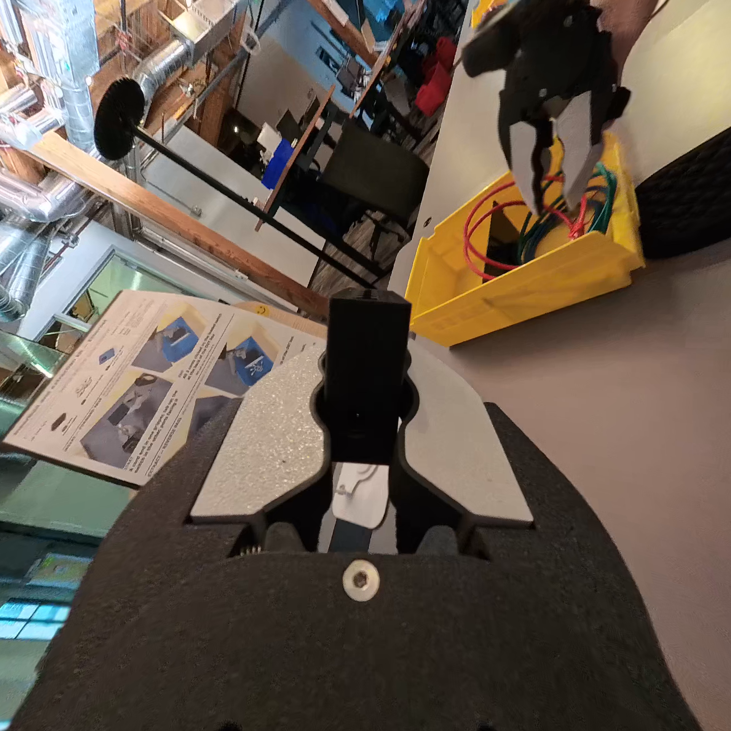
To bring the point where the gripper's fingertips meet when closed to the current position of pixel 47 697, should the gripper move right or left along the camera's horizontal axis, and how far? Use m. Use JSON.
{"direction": "left", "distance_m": 0.041}

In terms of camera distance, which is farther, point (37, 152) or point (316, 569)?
point (37, 152)

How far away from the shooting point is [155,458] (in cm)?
40.0

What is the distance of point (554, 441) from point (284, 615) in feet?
1.187

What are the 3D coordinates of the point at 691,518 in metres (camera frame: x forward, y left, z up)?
(0.229, -0.243, -0.114)

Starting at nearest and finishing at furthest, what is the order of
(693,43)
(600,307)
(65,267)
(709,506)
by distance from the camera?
(709,506)
(600,307)
(693,43)
(65,267)

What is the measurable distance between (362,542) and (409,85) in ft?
19.291

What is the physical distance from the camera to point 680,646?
20.7 cm

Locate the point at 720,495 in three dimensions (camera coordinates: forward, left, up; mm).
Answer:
(222, -258, -95)

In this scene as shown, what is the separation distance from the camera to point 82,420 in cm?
42.2

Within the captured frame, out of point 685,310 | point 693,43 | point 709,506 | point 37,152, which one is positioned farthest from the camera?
point 37,152

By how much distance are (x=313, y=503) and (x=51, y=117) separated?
349.4 centimetres

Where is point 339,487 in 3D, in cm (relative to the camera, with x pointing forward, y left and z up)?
(57.2, 4.8, -22.8)

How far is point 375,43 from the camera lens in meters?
3.615

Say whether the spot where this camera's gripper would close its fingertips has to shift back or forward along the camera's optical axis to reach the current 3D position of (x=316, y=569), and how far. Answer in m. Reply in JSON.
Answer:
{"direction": "back", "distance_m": 0.093}

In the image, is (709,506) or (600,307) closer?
(709,506)

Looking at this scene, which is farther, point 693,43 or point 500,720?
point 693,43

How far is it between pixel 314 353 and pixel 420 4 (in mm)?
5901

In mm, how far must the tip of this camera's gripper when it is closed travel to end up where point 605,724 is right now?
123

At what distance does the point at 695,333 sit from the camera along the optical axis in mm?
276

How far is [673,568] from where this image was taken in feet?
0.738

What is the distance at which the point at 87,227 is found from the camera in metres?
3.404

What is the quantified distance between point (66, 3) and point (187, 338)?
9.776 ft

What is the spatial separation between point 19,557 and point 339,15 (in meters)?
9.829

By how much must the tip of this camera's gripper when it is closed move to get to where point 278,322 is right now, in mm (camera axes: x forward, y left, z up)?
(373, 146, 64)

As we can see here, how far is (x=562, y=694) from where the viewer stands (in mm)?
39

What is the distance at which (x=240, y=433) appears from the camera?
0.265 feet
